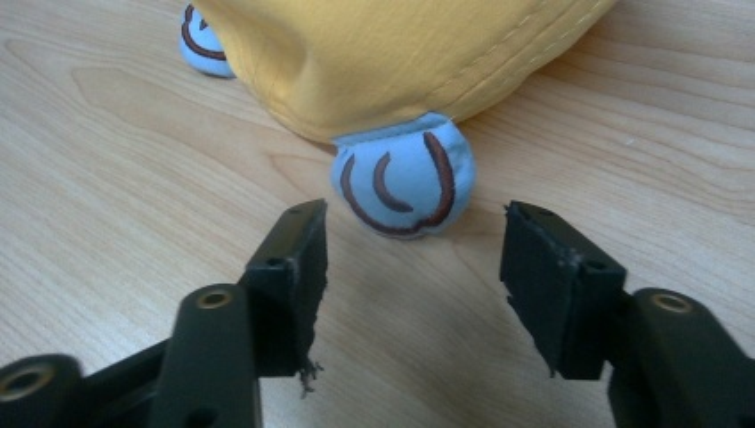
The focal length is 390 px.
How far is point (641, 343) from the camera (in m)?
0.060
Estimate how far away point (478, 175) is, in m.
0.136
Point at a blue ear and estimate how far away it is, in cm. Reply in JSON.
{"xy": [200, 47], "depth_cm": 16.7}
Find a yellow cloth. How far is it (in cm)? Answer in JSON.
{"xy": [349, 66], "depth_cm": 9.0}
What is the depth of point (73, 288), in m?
0.132
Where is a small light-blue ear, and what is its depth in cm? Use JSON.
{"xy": [401, 173], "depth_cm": 10.6}
